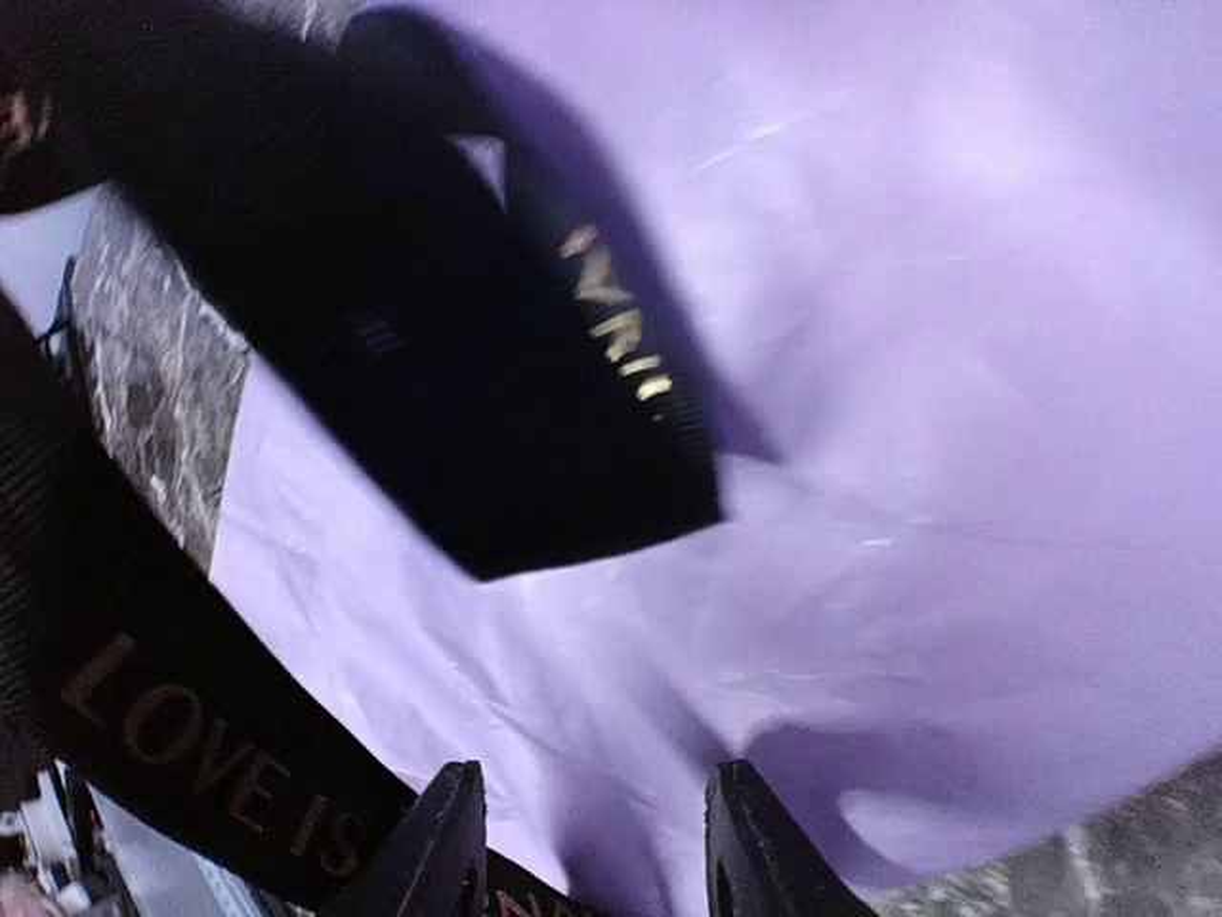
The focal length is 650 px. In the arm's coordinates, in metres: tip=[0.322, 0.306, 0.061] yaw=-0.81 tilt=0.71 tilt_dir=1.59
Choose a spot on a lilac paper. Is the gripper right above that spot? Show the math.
Lilac paper: pixel (944, 702)
Spot straight below the gripper: (629, 767)
Error right in the picture ≈ 0.050 m
Error up in the picture ≈ 0.020 m
Picture right, in the arm's axes = (cos(yaw), sin(yaw)) = (cos(-0.81), sin(-0.81)) = (0.689, -0.724)
Picture up, in the arm's axes = (-sin(yaw), cos(yaw)) = (0.724, 0.689)
Move = error right × picture right + error up × picture up = 0.050 × (0.689, -0.724) + 0.020 × (0.724, 0.689) = (0.049, -0.022) m
Goal = tip + move = (0.322, 0.306) + (0.049, -0.022) = (0.371, 0.284) m
Length of the move = √(0.049² + (-0.022)²) = 0.054 m
Lined up (within 0.02 m)? 0.054 ≥ 0.02, so no
